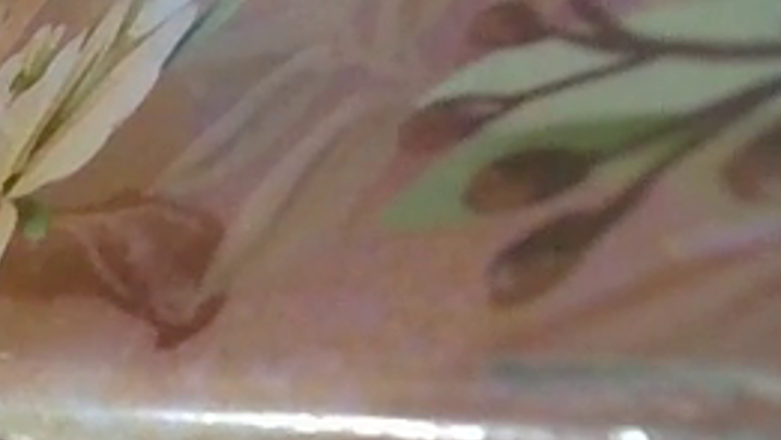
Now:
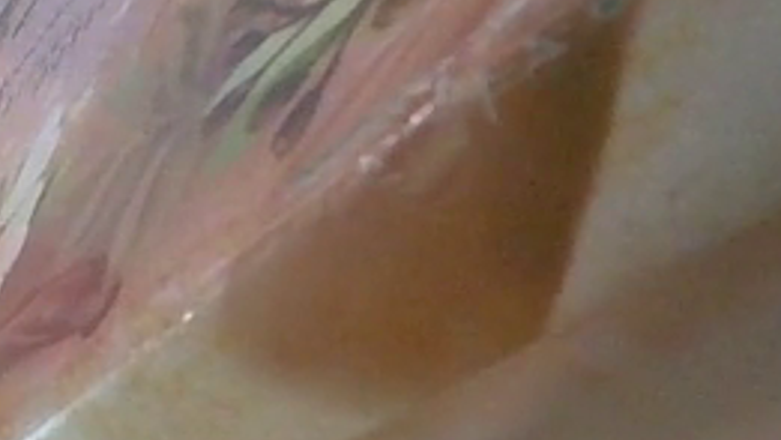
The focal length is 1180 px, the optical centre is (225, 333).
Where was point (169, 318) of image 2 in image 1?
moved
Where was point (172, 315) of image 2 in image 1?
moved
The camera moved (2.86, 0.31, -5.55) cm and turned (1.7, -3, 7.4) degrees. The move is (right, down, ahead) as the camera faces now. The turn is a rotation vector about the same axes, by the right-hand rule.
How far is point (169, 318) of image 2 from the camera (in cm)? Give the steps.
In image 1: it moved, so can't triangulate
Depth ≈ 6.2 cm
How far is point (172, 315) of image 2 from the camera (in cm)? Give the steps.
In image 1: it moved, so can't triangulate
Depth ≈ 6.2 cm
